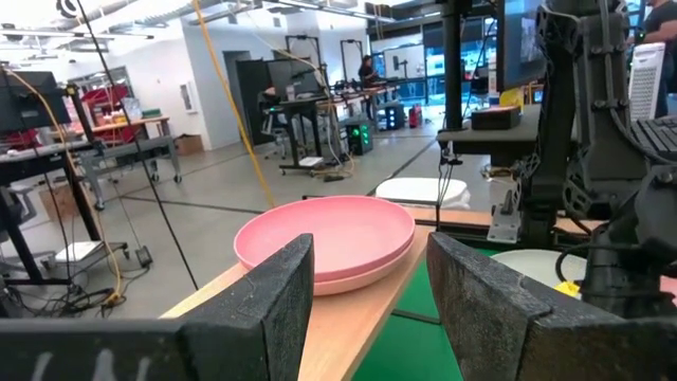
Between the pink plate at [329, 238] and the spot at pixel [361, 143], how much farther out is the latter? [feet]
14.2 feet
